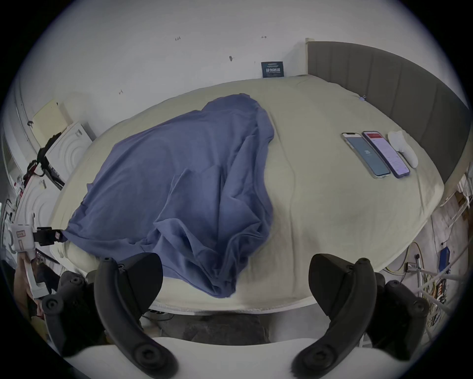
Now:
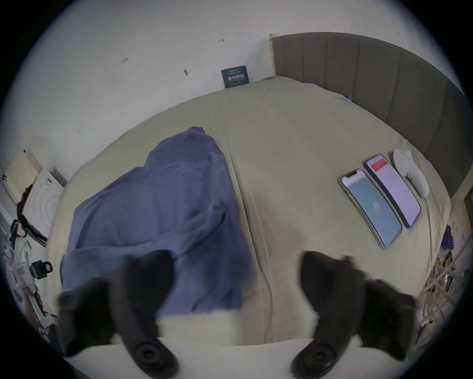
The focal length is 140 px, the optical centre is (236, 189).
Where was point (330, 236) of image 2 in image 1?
[332, 155]
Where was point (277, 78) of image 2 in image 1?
[308, 76]
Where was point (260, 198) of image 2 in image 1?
[287, 131]
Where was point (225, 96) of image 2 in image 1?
[263, 82]
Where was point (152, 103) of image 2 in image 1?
[197, 79]
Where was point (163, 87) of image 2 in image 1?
[209, 67]
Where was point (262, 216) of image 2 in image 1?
[288, 138]
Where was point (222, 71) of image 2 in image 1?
[262, 63]
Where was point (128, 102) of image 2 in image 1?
[174, 74]
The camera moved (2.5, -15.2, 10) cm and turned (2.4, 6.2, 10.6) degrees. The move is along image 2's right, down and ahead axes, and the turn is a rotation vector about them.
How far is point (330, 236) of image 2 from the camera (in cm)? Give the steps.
Match in image 1: (332, 155)
Lens distortion: too large to triangulate
Depth by eye ≈ 15.2 cm
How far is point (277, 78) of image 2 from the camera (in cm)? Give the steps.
Match in image 1: (308, 76)
Lens distortion: too large to triangulate
Depth by eye ≈ 64.5 cm
